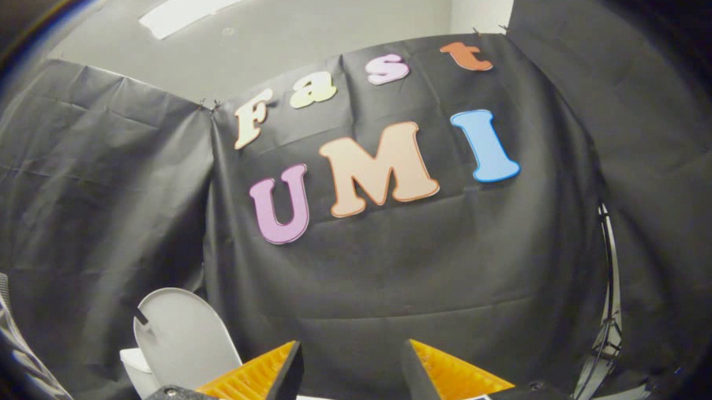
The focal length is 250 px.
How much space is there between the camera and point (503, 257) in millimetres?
619

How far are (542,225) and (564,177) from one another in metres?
0.220

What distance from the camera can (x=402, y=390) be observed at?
562mm

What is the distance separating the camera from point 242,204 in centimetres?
98.2

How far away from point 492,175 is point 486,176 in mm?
22

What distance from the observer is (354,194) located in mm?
827

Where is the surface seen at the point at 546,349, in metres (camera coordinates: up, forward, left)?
(-0.504, 0.470, -0.598)

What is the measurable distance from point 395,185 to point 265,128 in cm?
68.3

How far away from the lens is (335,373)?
0.645 m

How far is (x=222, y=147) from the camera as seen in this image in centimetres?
113.0

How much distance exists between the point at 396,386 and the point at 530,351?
446mm

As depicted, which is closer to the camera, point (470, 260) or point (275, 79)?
point (470, 260)

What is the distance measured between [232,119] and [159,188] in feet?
1.854

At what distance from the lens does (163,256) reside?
2.468ft

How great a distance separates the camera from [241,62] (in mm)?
1238

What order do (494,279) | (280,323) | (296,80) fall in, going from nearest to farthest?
(494,279) → (280,323) → (296,80)

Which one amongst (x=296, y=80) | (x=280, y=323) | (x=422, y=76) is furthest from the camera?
(x=296, y=80)

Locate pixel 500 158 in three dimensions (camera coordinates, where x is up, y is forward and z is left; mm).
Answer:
(164, 710, -455)

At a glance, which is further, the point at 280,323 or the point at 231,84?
the point at 231,84

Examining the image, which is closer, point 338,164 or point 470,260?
point 470,260

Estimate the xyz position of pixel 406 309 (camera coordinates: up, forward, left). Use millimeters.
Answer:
(-359, 659, -146)

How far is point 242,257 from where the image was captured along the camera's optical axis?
35.55 inches

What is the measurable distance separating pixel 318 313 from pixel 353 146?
66.2 centimetres
